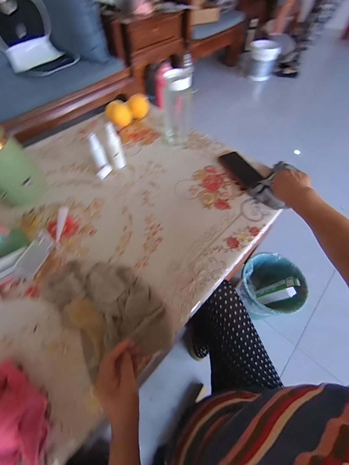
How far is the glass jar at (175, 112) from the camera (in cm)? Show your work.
Opposite edges: (178, 68), (175, 146)
True size ≈ 26.0 cm
Size in pixels = sqrt((178 - 175)^2 + (146 - 68)^2) = 78 px
Focal length ≈ 210 px
Depth = focal length * true size / size in pixels = 210 * 26.0 / 78 = 70.0 cm
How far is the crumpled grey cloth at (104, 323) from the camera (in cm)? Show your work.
Opposite edges: (96, 263), (150, 357)
True size ≈ 23.2 cm
Size in pixels = sqrt((150 - 96)^2 + (357 - 263)^2) = 108 px
Depth = focal length * true size / size in pixels = 210 * 23.2 / 108 = 45.1 cm
